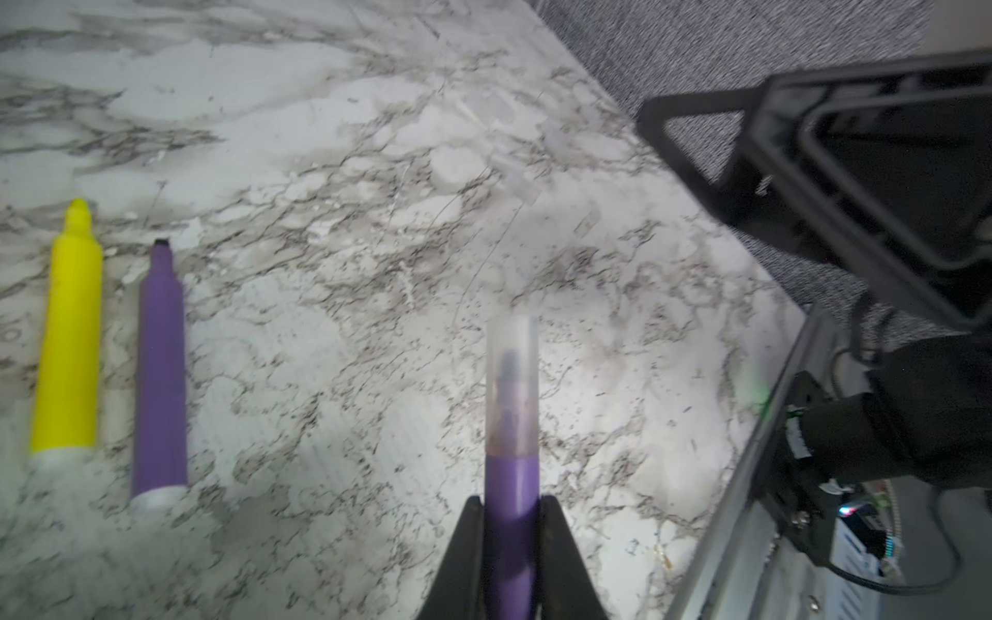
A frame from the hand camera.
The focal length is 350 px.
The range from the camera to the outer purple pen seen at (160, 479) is 13 cm.
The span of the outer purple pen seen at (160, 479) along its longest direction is 12 cm.
